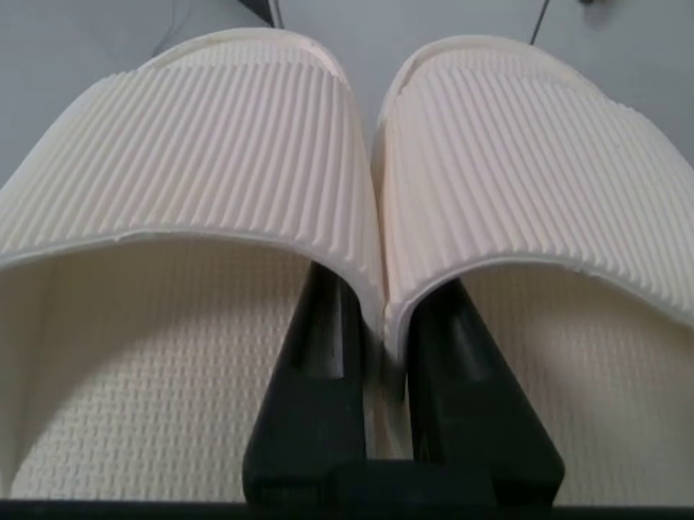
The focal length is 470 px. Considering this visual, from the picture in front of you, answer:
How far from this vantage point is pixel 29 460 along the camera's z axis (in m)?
0.118

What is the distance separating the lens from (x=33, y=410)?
0.421 ft

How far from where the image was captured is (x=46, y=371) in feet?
0.427

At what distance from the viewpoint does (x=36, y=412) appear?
0.419ft

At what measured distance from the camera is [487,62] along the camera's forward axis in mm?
168

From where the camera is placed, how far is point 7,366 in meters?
0.127
